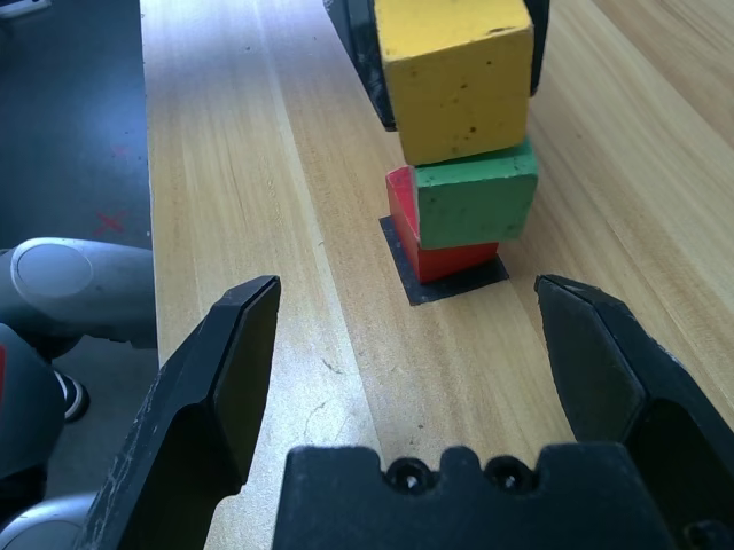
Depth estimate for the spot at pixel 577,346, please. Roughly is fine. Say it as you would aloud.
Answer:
Four inches
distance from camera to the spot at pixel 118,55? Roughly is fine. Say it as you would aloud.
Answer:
Sixty-nine inches
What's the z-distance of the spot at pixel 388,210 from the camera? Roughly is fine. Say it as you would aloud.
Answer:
Nine inches
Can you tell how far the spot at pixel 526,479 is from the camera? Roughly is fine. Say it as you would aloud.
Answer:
Two inches
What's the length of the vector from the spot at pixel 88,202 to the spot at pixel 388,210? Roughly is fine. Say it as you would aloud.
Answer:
Fifty-seven inches
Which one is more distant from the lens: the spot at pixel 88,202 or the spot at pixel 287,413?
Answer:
The spot at pixel 88,202
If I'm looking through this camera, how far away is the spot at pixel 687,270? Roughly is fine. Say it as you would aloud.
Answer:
Eight inches
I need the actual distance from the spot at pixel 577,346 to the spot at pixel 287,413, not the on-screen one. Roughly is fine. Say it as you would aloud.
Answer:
Five inches
